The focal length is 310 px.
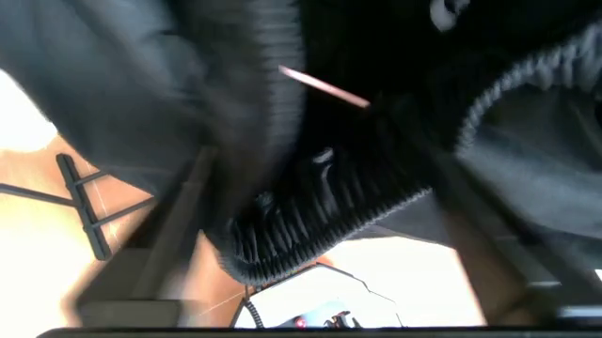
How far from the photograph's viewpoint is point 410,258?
4.111ft

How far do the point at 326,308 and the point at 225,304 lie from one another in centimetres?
40.0

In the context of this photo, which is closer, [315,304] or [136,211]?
[315,304]

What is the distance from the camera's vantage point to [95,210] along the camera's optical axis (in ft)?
3.600

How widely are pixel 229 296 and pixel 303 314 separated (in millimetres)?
340

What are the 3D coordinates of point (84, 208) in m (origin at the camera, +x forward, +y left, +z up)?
(1.074, 0.749, -0.138)

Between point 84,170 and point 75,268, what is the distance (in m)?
0.348

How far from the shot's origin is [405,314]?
118.0 centimetres

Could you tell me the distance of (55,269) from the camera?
3.360ft

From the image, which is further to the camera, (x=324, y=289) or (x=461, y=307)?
(x=461, y=307)

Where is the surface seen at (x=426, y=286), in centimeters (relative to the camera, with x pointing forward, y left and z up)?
(123.1, -52.1, -47.3)

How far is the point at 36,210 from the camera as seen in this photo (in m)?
1.067

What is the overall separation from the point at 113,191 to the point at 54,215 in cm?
20.2

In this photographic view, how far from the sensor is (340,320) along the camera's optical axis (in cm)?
92.1

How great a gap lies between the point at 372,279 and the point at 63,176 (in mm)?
1211

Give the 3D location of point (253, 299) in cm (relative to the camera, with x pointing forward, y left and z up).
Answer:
(87.7, 12.5, -37.0)

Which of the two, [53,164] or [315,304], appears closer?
[315,304]

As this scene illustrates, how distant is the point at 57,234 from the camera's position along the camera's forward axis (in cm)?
105.6

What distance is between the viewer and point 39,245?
1038mm

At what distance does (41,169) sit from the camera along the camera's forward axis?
110.1 centimetres

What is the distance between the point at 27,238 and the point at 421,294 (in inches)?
57.04
